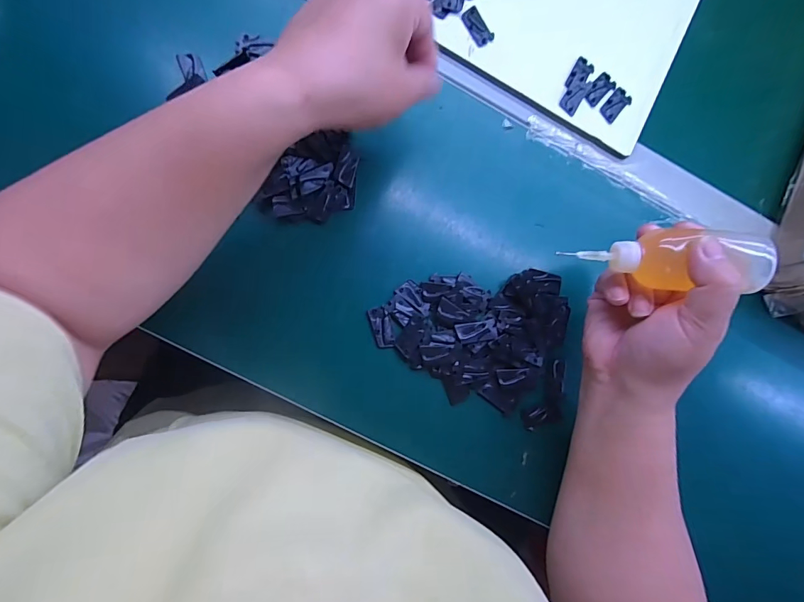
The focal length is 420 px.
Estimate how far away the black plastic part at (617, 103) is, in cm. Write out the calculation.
Edges: (626, 92), (603, 117)
True size ≈ 3.1 cm
Apparent size = √((626 - 603)² + (117 - 92)²) = 34 px
Depth = focal length × true size / apparent size = 420 × 3.1 / 34 = 38.3 cm
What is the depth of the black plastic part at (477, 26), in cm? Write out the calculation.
Edges: (465, 10), (488, 43)
True size ≈ 3.5 cm
Apparent size = √((488 - 465)² + (43 - 10)²) = 40 px
Depth = focal length × true size / apparent size = 420 × 3.5 / 40 = 36.8 cm
